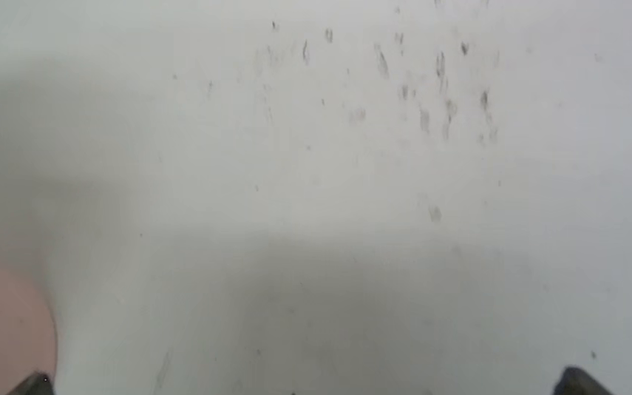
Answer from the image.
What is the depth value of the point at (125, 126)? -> 232 mm
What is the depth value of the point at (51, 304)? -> 198 mm
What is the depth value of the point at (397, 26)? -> 232 mm
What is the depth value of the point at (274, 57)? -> 235 mm
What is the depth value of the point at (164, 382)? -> 179 mm
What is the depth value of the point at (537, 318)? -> 168 mm
